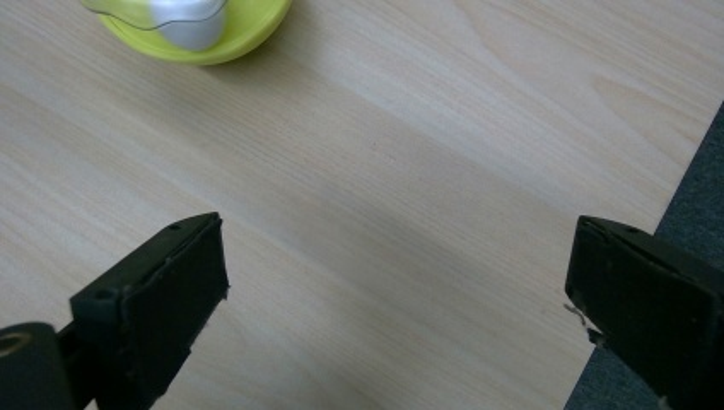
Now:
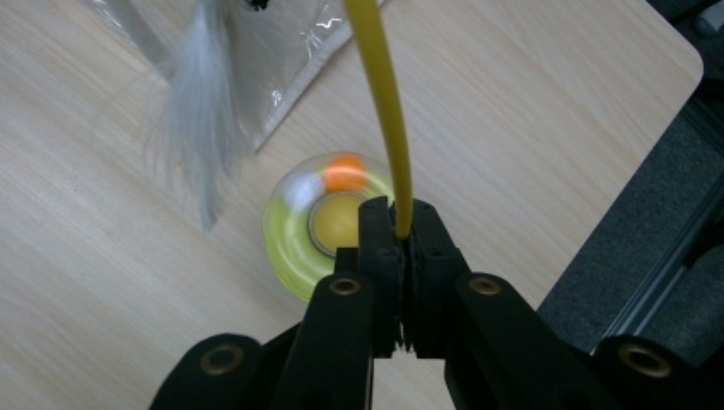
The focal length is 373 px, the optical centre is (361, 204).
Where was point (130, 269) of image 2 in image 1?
[93, 63]
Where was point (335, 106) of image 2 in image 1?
out of view
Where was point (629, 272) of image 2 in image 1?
out of view
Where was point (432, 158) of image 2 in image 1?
out of view
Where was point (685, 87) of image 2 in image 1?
out of view
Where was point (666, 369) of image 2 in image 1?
on the gripper
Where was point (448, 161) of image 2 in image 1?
out of view
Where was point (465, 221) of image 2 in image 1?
out of view
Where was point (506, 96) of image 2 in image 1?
out of view
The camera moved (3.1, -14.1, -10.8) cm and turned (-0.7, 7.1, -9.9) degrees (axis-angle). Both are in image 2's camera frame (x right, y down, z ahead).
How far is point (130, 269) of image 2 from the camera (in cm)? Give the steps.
Same point in image 1: (93, 63)
Lens distortion: small
Without the rotation = (93, 63) rotated by (0.7, -7.1, 9.9) degrees = (47, -10)
Shift in y = -10 - 269 = -279 px
Pixels from centre = -10 - 204 = -214 px
Depth = (focal length * move down - pixels from centre * move ahead) / shift = (373 * (-14.1) - (-214) * (-10.8)) / (-279) = (-5259.3 - 2311.2) / (-279) = -7570.5 / (-279) = 27.1 cm
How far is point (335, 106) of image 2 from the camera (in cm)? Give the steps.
Same point in image 1: out of view, so can't triangulate
Depth by eye ≈ 29.5 cm
